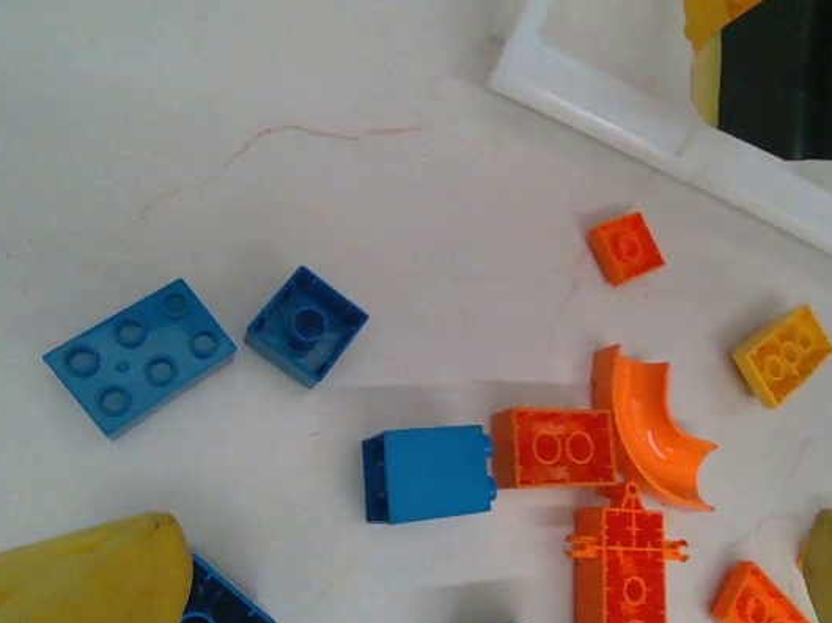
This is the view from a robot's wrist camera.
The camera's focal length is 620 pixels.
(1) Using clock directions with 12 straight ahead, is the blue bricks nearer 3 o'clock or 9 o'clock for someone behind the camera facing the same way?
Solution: 9 o'clock
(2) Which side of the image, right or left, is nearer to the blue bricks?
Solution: left
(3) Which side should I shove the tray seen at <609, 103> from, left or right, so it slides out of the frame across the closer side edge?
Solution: left
